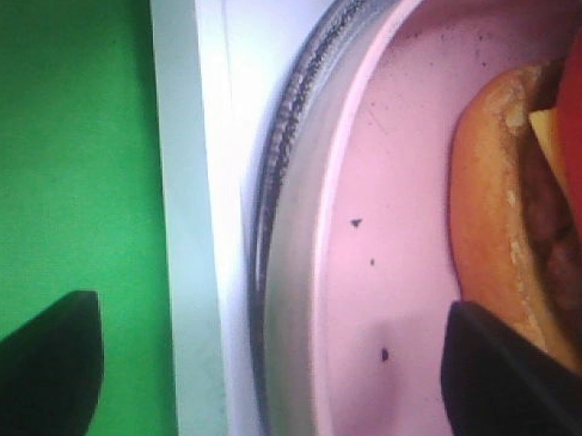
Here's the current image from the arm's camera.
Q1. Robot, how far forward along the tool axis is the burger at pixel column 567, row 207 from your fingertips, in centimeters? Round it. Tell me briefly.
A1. 3 cm forward.

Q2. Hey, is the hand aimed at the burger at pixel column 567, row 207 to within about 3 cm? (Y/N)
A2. N.

